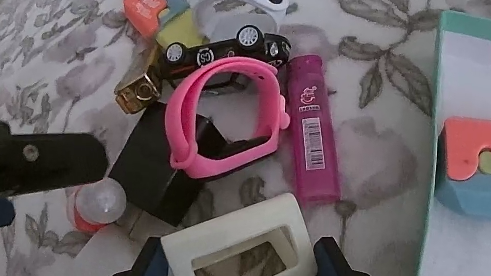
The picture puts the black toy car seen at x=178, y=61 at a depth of 16.5 centimeters.
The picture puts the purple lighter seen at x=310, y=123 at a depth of 14.5 centimeters.
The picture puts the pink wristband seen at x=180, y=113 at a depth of 12.2 centimeters.
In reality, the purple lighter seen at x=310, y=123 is 2.0 centimeters wide.
